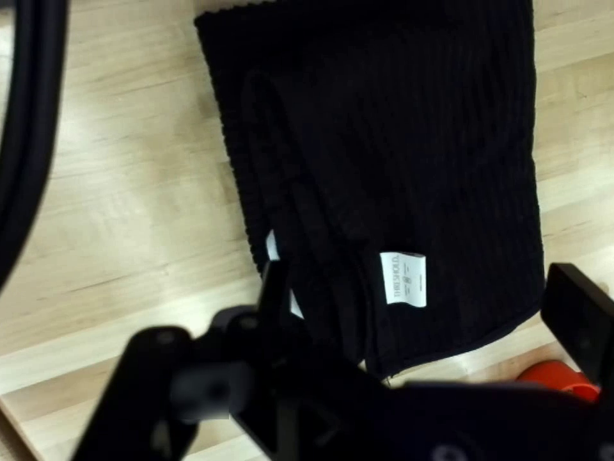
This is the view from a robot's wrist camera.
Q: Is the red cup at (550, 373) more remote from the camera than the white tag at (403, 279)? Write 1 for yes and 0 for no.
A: 1
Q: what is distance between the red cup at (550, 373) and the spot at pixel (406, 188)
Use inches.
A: Around 9.8 in, point to point.
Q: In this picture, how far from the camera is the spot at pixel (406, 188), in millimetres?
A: It's about 265 mm away.
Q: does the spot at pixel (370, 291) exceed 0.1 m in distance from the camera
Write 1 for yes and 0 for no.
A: 1
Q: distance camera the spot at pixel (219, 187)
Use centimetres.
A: About 28.7 cm from the camera.
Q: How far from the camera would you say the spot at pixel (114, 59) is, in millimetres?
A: Depth: 249 mm.
